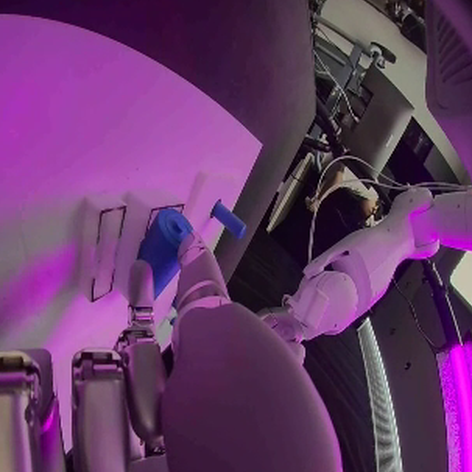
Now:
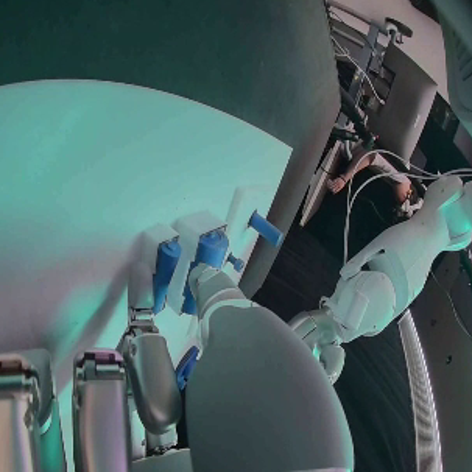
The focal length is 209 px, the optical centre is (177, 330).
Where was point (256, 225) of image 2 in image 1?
[220, 216]
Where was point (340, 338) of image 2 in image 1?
[301, 336]
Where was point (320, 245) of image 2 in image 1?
[285, 251]
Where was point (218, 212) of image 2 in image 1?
[177, 192]
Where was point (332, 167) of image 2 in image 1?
[302, 176]
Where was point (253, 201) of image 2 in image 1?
[217, 189]
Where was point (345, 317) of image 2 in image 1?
[305, 315]
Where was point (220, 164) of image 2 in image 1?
[181, 140]
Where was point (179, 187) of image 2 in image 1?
[133, 156]
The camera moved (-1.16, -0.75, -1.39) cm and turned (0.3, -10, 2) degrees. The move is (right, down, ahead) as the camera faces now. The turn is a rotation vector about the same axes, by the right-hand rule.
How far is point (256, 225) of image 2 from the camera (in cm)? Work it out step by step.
Same point in image 1: (220, 216)
Lens distortion: too large to triangulate
Depth by eye ~ 23.0 cm
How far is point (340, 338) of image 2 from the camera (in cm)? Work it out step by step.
Same point in image 1: (301, 336)
Lens distortion: too large to triangulate
Depth by eye ~ 28.6 cm
